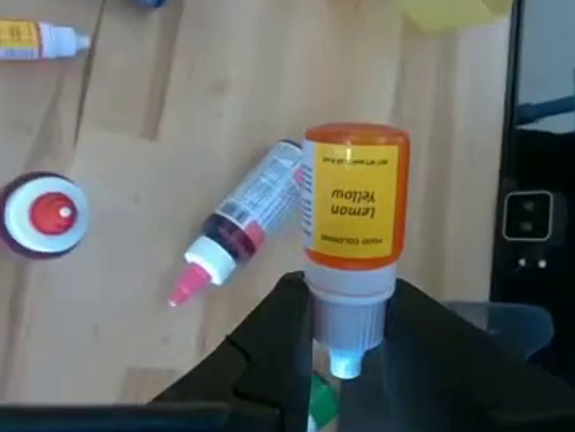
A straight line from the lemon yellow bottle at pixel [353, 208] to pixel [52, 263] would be 23 cm long.
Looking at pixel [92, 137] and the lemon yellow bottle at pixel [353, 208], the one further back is pixel [92, 137].
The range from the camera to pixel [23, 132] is 27 cm.
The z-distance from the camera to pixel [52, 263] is 28 cm.
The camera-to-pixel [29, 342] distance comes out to 27 cm.
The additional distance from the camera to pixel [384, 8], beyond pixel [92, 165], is 12 cm.
